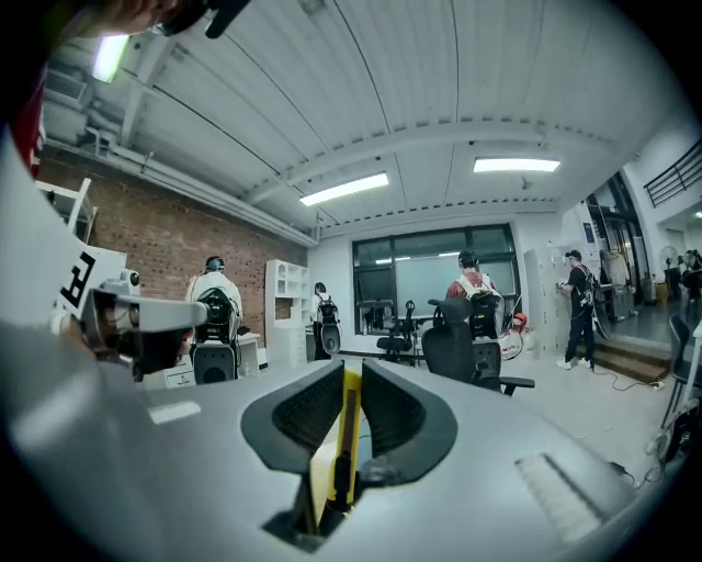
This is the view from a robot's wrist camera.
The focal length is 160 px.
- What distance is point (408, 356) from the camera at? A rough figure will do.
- 9 ft
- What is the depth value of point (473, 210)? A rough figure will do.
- 9 ft
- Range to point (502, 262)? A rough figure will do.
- 9 ft
